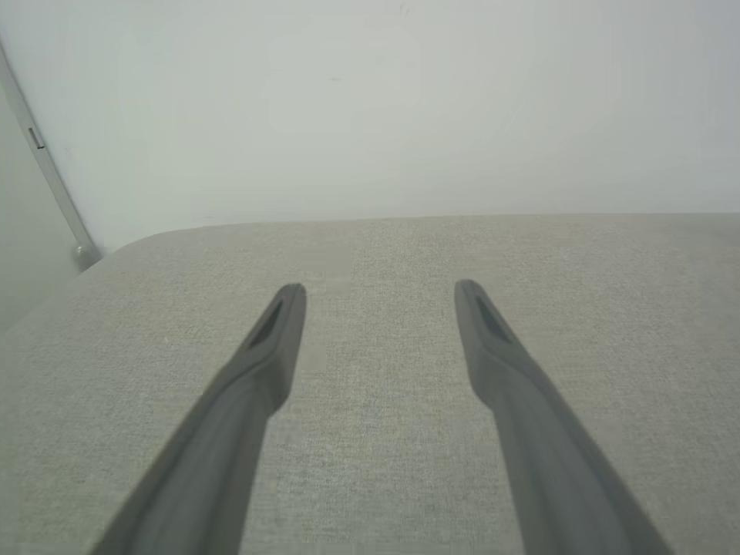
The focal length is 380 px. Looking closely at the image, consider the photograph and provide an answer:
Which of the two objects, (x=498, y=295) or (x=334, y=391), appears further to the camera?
(x=498, y=295)

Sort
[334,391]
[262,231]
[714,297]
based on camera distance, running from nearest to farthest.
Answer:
1. [334,391]
2. [714,297]
3. [262,231]

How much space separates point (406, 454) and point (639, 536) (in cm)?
18.1

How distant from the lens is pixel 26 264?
693mm

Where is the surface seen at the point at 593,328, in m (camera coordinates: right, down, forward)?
(0.172, 0.039, 0.276)

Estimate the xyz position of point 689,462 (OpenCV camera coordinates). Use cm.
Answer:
(17.6, 10.2, 19.1)

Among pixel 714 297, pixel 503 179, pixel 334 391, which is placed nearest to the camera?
pixel 334 391

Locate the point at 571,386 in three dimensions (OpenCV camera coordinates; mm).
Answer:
(131, 71, 236)

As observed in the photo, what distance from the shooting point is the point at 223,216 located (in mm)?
750

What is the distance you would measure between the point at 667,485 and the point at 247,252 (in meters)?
0.416

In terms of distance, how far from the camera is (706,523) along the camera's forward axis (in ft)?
0.554

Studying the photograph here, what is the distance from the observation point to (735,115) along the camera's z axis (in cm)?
54.1

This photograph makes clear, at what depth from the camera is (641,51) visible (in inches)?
20.26

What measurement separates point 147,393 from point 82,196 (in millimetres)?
694

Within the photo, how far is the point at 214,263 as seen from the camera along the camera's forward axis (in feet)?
1.394

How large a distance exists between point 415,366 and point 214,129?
1.934 feet

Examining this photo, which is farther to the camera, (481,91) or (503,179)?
(503,179)

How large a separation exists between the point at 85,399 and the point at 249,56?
53.7 cm

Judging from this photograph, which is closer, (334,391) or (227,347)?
(334,391)

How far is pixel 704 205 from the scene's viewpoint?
0.622 metres

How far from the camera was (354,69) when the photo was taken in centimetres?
58.0

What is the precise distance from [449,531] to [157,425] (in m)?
0.186

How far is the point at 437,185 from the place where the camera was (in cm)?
65.8
